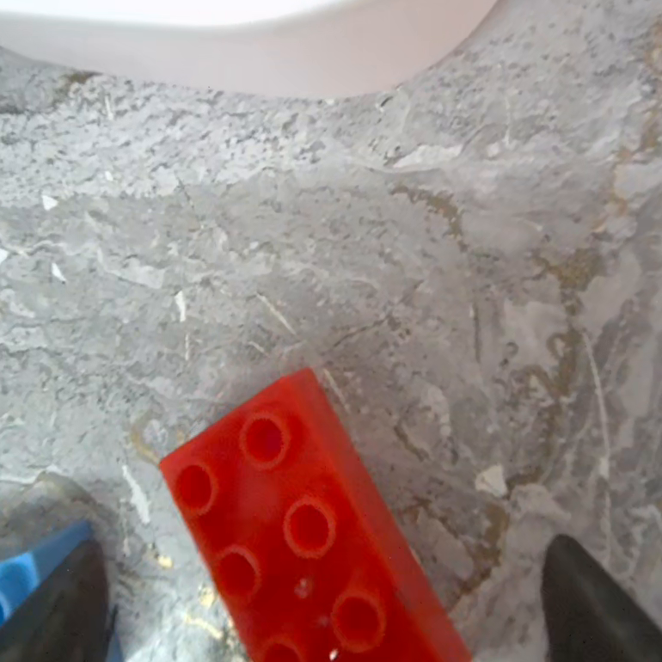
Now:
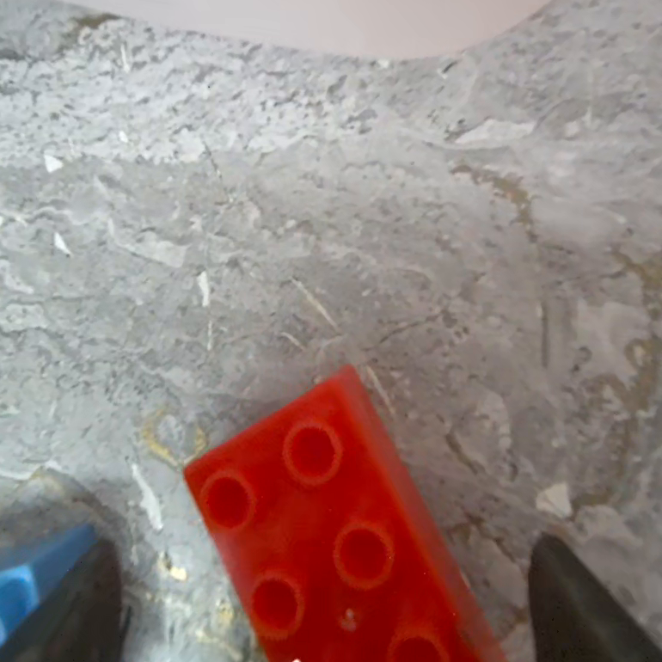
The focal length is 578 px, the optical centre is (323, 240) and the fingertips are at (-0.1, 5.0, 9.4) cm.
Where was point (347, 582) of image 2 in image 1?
[296, 552]
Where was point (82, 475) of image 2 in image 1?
[80, 477]
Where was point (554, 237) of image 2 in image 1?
[482, 246]
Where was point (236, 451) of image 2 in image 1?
[200, 442]
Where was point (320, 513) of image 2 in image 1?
[273, 493]
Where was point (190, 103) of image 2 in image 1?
[165, 144]
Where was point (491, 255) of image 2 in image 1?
[427, 265]
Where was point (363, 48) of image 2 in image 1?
[308, 91]
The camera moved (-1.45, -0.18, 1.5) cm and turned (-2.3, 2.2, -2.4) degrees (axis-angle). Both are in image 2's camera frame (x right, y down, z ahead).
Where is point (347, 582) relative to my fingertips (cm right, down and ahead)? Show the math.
In image 1: (296, 552)
Lens distortion: small
Without the rotation = (296, 552) rotated by (2.3, -2.2, 2.4) degrees = (262, 522)
Shift in x = 262 − 347 = -85 px
Pixels from centre = 262 − 323 = -61 px
Depth = (focal length × move right − pixels from centre × move ahead) ÷ shift = (578 × (-1.45) − (-61) × 1.5) ÷ (-85) = (-838.1 − (-91.5)) ÷ (-85) = -746.6 ÷ (-85) = 8.8 cm
Right of the camera ≈ 0.4 cm
Down from the camera ≈ 4.9 cm
From the fingertips = (right, down, depth) − fingertips = (0.4, 4.9, 8.8) − (-0.1, 5.0, 9.4) = (0.5, -0.1, -0.6) cm
Between the fingers? yes
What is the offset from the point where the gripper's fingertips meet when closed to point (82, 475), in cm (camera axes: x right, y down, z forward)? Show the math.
In image 1: (80, 477)
Lens distortion: small
Without the rotation = (80, 477) rotated by (2.3, -2.2, 2.4) degrees = (48, 443)
Shift in x = 48 − 82 = -34 px
Pixels from centre = 48 − 323 = -275 px
Depth = (focal length × move right − pixels from centre × move ahead) ÷ shift = (578 × (-1.45) − (-275) × 1.5) ÷ (-34) = (-838.1 − (-412.5)) ÷ (-34) = -425.6 ÷ (-34) = 12.5 cm
Right of the camera ≈ -5.2 cm
Down from the camera ≈ 4.8 cm
From the fingertips = (right, down, depth) − fingertips = (-5.2, 4.8, 12.5) − (-0.1, 5.0, 9.4) = (-5.1, -0.2, 3.1) cm
Between the fingers? no
